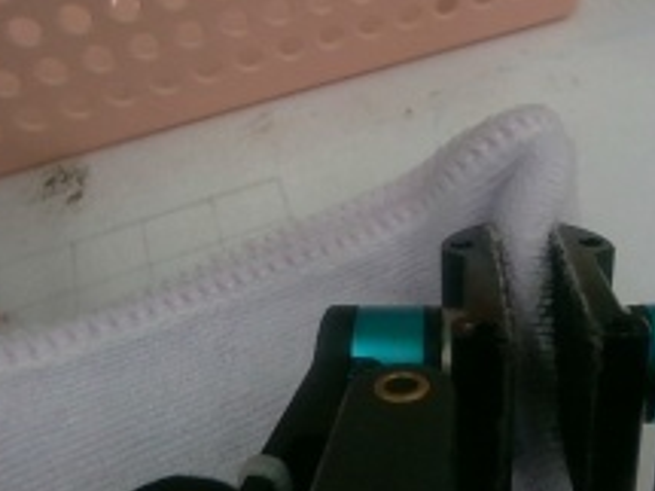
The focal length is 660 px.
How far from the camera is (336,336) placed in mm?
86

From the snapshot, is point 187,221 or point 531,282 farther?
point 187,221

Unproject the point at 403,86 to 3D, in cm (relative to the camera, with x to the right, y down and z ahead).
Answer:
(3.0, -6.2, 25.8)

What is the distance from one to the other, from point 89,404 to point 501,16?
0.20 metres

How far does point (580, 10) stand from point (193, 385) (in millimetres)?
218

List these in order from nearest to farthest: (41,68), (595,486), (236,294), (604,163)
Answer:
(595,486) < (236,294) < (604,163) < (41,68)

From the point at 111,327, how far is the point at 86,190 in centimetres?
10.3

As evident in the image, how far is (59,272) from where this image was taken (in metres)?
0.23

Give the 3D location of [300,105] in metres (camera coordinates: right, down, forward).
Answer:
(-0.009, -0.054, 0.262)

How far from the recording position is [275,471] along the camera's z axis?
0.07 m

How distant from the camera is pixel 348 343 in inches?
3.32

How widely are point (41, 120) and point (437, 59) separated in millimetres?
146

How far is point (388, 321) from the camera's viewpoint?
8.5 centimetres

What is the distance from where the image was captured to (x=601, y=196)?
0.682ft

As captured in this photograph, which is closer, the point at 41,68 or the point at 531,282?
the point at 531,282

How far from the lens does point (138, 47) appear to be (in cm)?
24.0

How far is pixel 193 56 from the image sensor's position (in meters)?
0.25
